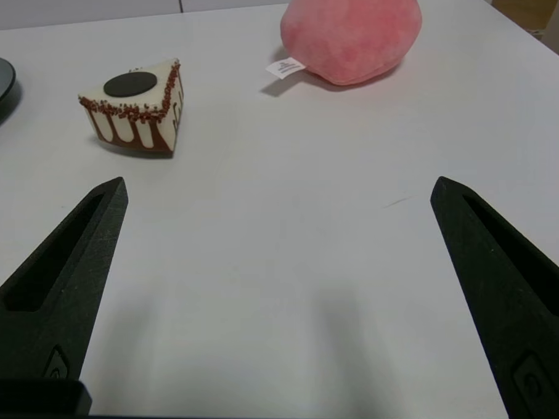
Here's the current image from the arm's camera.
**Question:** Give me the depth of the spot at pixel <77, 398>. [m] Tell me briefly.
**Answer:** The depth is 0.059 m.

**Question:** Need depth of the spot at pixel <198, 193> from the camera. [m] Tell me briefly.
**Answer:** The depth is 0.267 m.

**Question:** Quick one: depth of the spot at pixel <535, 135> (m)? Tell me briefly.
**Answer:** 0.308 m.

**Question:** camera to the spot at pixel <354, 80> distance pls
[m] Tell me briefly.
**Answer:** Roughly 0.361 m.

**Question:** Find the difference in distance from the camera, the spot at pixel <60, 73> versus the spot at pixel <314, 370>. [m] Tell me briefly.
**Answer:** The spot at pixel <60, 73> sits 0.250 m further back.

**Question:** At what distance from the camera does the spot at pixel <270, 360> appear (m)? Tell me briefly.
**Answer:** Somewhere near 0.179 m.

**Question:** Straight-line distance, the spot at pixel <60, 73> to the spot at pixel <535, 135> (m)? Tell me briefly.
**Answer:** Approximately 0.457 m.

